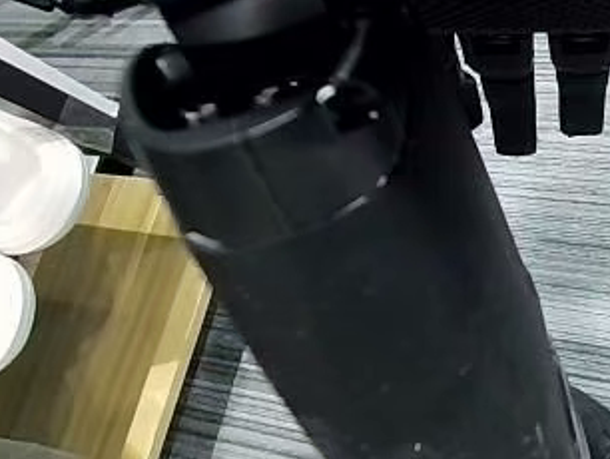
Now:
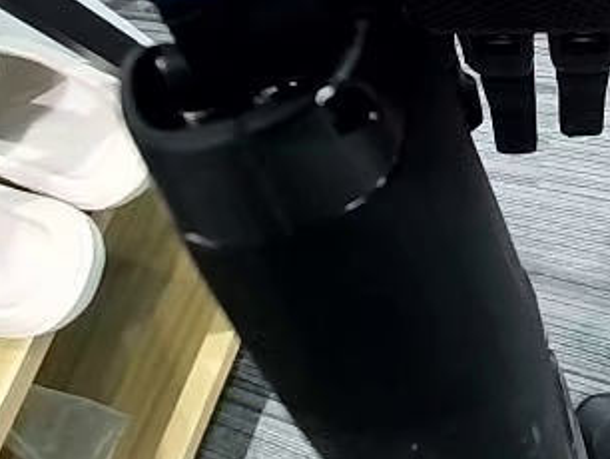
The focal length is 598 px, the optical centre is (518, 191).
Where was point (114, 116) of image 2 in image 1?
[34, 158]
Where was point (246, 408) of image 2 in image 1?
[199, 436]
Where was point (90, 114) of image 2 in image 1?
[9, 161]
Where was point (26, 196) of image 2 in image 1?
out of view
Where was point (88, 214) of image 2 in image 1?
[15, 259]
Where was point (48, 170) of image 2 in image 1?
out of view
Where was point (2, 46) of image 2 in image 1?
out of view
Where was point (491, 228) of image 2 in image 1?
on the gripper
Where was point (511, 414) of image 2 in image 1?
on the gripper
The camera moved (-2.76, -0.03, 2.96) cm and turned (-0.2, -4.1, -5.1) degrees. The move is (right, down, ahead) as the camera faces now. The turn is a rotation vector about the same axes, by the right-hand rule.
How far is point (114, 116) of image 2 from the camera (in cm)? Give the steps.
Same point in image 1: (34, 158)
Lens distortion: small
With the camera's turn undone = (34, 158) rotated by (0.2, 4.1, 5.1) degrees = (105, 119)
Parallax in x = 105 - 114 = -9 px, too small to triangulate
Depth by eye ≈ 41.7 cm
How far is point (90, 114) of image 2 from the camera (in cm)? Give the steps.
Same point in image 1: (9, 161)
Lens distortion: small
With the camera's turn undone = (9, 161) rotated by (0.2, 4.1, 5.1) degrees = (83, 120)
Parallax in x = 83 - 90 = -7 px, too small to triangulate
Depth by eye ≈ 41.5 cm
